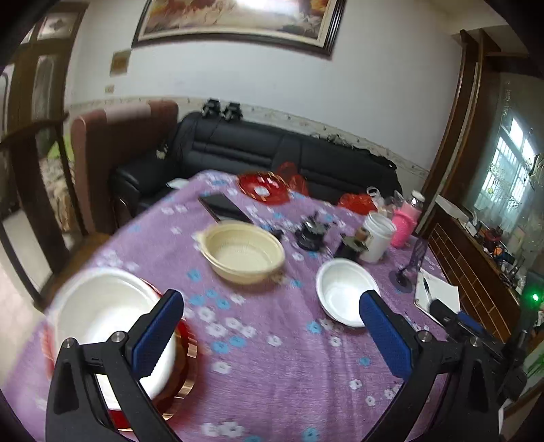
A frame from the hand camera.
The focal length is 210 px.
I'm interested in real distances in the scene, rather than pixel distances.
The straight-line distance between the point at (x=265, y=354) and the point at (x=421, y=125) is 2.1 m.
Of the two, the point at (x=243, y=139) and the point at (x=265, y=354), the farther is the point at (x=243, y=139).
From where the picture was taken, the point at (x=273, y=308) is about 0.3 m away.
